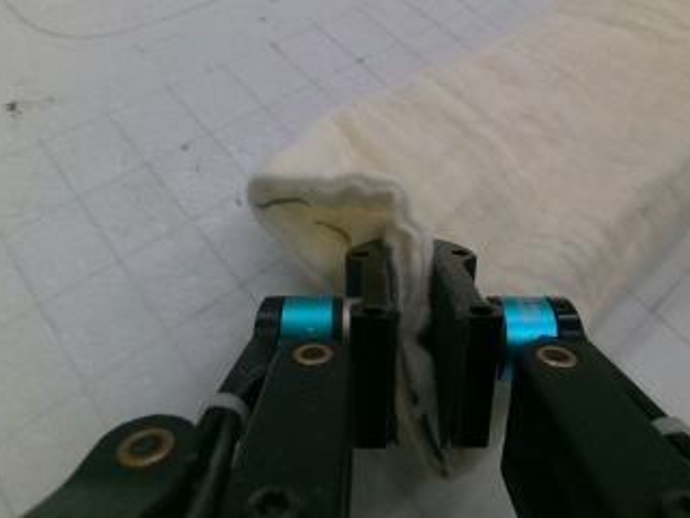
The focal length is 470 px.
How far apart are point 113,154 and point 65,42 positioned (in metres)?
0.055

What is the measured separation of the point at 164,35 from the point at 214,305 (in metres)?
0.106

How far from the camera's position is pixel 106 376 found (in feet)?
0.342

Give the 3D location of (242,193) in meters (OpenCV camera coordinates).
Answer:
(-0.028, -0.018, 0.132)

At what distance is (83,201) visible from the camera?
127 millimetres

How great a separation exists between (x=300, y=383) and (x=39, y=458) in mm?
67

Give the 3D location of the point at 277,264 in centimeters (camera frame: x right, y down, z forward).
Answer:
(-1.5, 0.1, 10.4)

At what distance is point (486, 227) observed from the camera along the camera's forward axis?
116mm

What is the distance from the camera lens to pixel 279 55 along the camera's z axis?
162 millimetres

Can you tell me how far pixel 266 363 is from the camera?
0.077 m

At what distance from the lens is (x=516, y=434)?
0.070m

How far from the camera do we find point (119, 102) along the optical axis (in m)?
0.146

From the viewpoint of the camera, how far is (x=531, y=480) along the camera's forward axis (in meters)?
0.066

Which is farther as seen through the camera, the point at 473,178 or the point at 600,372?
the point at 473,178

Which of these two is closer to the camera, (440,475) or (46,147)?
(440,475)

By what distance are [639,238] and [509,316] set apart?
7.8 centimetres

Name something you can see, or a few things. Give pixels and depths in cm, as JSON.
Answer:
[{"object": "cloth", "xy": [550, 139], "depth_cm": 15.0}]

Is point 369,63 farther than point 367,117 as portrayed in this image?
Yes
